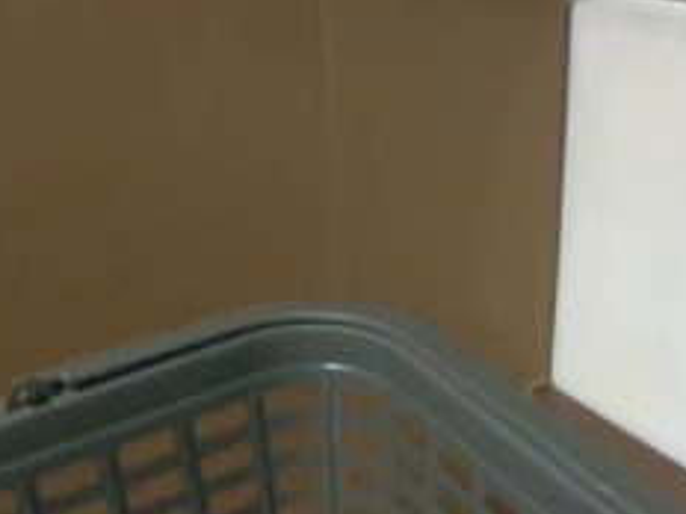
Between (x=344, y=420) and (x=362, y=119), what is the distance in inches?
10.05

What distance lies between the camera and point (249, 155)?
2.026 feet

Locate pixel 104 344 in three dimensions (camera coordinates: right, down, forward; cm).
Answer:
(-14.4, 5.4, 60.9)

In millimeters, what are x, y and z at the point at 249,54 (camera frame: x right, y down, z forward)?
(-55, -122, 592)

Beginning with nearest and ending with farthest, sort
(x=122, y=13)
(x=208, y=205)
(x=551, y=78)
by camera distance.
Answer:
1. (x=122, y=13)
2. (x=208, y=205)
3. (x=551, y=78)

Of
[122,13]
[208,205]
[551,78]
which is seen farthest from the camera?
[551,78]

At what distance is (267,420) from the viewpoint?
472mm

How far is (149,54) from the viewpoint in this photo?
0.56 m

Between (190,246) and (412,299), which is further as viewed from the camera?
(412,299)

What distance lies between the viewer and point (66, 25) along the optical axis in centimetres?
52.7

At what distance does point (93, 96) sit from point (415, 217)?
259 mm

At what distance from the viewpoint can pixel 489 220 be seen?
75.9cm

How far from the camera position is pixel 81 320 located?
1.948 feet

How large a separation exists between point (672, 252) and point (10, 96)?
47.2 cm

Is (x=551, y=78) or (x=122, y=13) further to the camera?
(x=551, y=78)

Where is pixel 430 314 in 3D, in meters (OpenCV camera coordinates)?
(0.071, 0.046, 0.759)

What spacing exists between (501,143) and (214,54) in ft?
0.83

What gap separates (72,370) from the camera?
0.43 metres

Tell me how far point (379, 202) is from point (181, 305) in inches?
6.28

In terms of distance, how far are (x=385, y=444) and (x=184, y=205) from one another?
22.3 cm

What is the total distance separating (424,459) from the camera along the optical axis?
0.43 metres

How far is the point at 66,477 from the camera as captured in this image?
17.01 inches

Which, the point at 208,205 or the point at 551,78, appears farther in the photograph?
the point at 551,78
